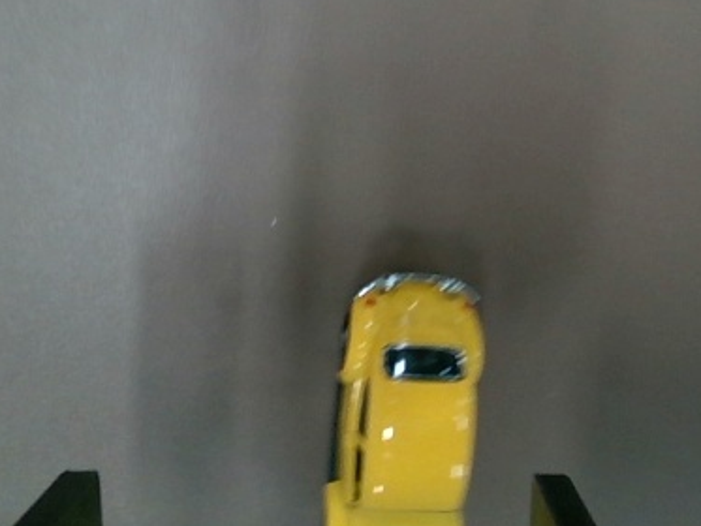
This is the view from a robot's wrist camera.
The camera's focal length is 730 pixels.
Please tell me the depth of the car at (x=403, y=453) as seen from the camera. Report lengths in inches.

8.7 inches.

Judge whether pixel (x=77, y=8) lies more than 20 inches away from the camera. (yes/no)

No.

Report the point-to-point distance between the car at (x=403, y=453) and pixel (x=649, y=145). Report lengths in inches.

5.4 inches.

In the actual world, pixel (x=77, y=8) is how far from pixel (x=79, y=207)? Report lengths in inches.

2.5 inches.

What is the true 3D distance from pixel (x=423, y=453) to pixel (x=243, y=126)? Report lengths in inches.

4.6 inches.

